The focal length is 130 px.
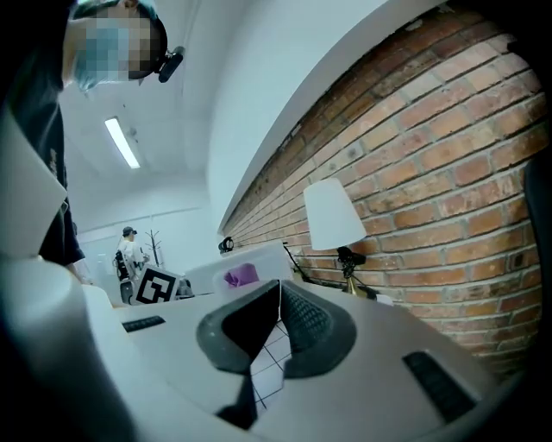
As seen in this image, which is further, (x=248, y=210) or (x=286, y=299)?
(x=248, y=210)

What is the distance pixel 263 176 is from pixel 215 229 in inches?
98.49

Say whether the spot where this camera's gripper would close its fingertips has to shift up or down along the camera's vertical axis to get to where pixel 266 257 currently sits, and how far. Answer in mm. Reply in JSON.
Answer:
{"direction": "down", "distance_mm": 73}

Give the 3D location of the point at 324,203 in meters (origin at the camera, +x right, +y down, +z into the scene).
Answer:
(0.113, -0.033, 0.318)

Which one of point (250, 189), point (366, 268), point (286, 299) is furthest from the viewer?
point (250, 189)

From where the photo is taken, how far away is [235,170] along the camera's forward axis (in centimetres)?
88.2

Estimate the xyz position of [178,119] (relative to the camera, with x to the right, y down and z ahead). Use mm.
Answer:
(-1554, -1482, 1415)

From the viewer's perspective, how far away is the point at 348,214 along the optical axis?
0.984 ft

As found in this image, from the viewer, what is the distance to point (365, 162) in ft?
1.09

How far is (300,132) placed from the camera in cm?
51.5

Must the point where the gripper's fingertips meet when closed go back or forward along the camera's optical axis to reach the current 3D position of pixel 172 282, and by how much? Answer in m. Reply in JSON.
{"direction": "forward", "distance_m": 0.041}

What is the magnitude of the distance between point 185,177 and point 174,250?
1.73 meters

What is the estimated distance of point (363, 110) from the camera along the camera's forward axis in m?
0.29

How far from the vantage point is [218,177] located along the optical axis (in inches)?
58.18

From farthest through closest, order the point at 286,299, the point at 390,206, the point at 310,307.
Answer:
the point at 390,206, the point at 286,299, the point at 310,307

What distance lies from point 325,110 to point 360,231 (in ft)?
1.45

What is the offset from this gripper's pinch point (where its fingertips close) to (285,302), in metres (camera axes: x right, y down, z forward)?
(0.012, 0.017, -0.012)

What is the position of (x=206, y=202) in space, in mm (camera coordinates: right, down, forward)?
(-1746, -334, 2870)

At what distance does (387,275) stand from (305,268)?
40.0 centimetres

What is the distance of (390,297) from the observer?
307mm

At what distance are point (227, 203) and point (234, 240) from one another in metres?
0.92

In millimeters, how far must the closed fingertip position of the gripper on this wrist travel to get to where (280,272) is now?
318

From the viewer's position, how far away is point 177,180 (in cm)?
258.2

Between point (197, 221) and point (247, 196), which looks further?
point (197, 221)

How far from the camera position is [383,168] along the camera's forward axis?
0.967ft

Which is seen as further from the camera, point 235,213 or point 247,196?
point 235,213

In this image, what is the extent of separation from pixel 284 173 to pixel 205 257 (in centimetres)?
281.2
